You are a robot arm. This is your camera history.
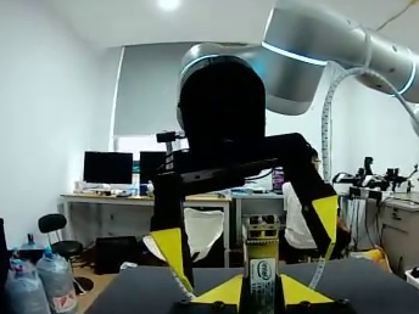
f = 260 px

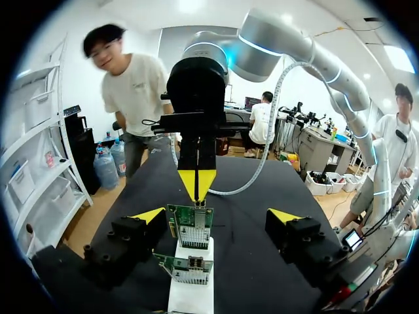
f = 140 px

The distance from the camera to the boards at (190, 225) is 0.20 m.
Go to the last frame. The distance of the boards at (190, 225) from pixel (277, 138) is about 2.70 m.
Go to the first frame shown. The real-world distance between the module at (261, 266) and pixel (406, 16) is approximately 2.73 m.
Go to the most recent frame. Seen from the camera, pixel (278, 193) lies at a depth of 0.44 m.
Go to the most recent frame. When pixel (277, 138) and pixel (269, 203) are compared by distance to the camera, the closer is pixel (269, 203).
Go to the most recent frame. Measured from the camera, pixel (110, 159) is 1.23 m away.
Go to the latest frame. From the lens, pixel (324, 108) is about 2.32 m away.
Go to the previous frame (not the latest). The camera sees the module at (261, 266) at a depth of 0.10 m.
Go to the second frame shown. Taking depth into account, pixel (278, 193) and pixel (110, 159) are 1.61 m apart.
